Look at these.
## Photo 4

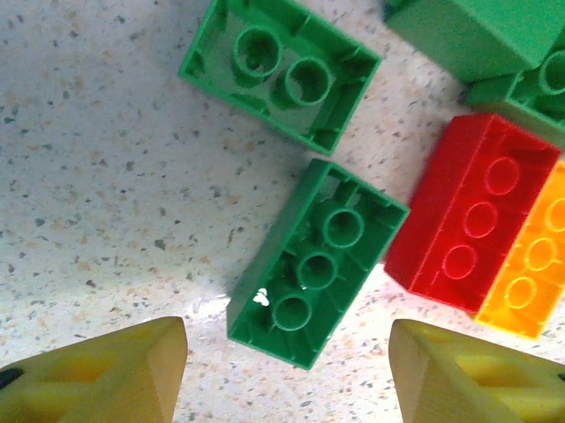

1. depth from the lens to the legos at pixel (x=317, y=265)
12 cm
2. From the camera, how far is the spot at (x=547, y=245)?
13 cm
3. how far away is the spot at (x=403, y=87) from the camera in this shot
12 cm
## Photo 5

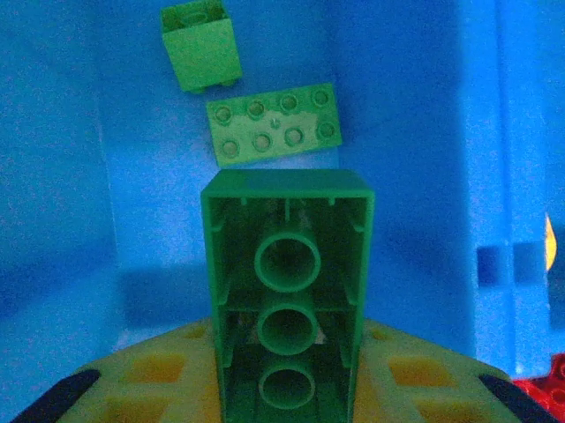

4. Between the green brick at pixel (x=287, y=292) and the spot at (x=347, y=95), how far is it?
12 cm
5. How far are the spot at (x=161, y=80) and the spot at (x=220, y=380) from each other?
16 cm
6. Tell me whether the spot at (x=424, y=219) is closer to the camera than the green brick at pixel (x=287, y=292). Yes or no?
No
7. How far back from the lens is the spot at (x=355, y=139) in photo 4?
12 cm
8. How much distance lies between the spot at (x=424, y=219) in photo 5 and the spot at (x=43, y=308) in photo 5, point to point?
13 cm
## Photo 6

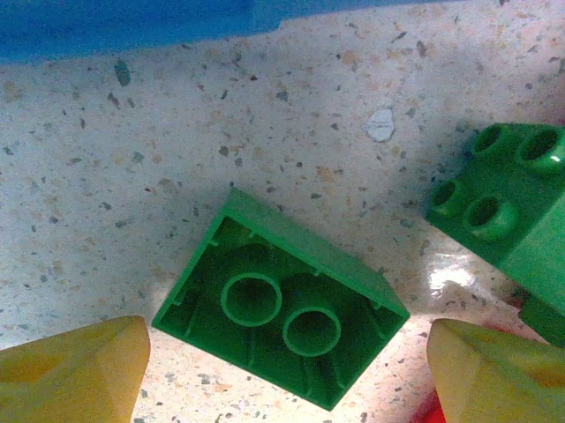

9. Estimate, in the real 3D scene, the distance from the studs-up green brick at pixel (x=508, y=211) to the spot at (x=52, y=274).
11 cm
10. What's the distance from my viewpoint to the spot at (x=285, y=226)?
8 cm
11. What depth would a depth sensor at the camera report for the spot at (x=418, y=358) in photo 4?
7 cm
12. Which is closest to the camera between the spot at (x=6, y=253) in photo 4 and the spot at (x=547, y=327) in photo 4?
The spot at (x=6, y=253) in photo 4
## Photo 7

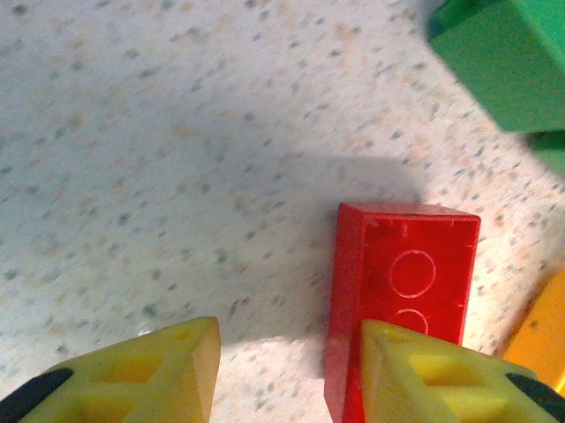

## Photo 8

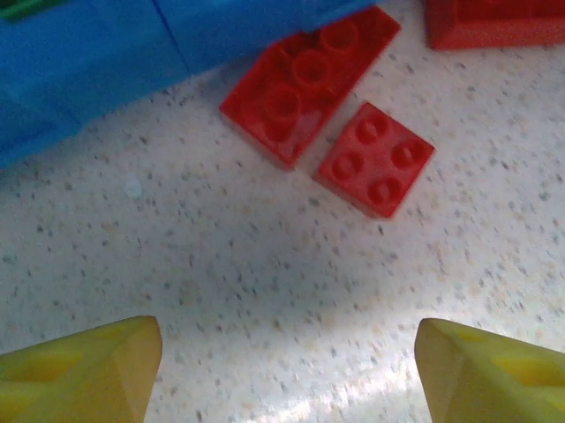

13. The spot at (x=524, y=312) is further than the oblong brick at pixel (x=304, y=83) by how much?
2 cm
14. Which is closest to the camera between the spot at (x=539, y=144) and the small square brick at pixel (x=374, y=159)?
The small square brick at pixel (x=374, y=159)
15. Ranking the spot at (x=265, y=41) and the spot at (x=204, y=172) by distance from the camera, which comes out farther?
The spot at (x=204, y=172)
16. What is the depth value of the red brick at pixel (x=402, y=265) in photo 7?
9 cm
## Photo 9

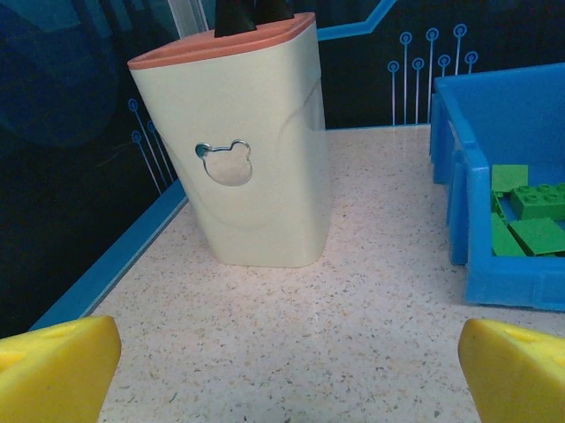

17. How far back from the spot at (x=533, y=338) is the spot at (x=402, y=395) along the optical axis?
14 cm
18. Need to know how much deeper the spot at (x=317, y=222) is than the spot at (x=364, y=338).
7 cm
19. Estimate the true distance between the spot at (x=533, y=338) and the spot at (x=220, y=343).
24 cm
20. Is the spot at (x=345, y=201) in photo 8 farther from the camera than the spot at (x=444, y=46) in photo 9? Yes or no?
No
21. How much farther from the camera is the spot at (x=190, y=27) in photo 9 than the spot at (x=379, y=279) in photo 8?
42 cm
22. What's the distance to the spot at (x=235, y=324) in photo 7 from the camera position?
11 cm
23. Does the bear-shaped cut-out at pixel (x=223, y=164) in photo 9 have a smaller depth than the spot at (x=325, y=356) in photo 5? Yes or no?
No
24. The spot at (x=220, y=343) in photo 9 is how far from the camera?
28 cm
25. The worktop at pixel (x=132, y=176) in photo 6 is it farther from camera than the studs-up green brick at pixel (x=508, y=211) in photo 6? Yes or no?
Yes
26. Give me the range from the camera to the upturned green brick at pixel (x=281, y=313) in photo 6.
8 cm
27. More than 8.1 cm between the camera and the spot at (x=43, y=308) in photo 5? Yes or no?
Yes
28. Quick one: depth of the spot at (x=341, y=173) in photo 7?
10 cm
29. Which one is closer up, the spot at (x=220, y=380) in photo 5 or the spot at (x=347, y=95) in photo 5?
The spot at (x=220, y=380) in photo 5
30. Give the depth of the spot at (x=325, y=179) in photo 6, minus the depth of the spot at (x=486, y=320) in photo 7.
-3 cm
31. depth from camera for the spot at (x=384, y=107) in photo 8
14 cm
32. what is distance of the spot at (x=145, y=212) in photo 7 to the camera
10 cm
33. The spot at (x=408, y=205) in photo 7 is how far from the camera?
10 cm
